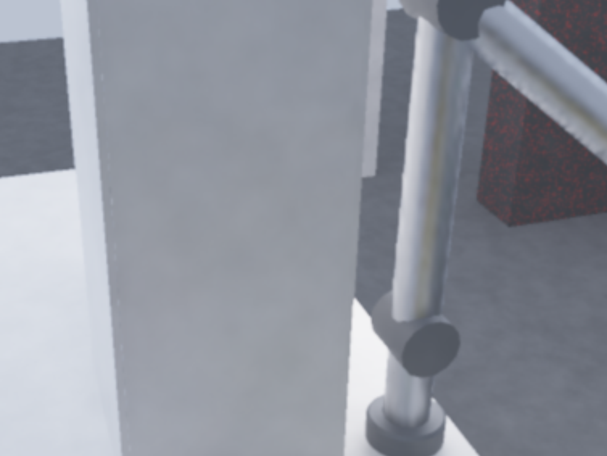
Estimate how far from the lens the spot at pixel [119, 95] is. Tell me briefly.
Around 79.4 cm.

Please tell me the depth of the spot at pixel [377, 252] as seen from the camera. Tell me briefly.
Estimated at 291.8 cm.

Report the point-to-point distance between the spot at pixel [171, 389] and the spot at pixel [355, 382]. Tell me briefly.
Roughly 32.6 cm.

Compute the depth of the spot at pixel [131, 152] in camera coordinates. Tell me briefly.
Somewhere near 81.9 cm.

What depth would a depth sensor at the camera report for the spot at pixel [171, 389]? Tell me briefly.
94.1 cm, roughly.

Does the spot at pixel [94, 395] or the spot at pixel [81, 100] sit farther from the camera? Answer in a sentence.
The spot at pixel [94, 395] lies farther out.

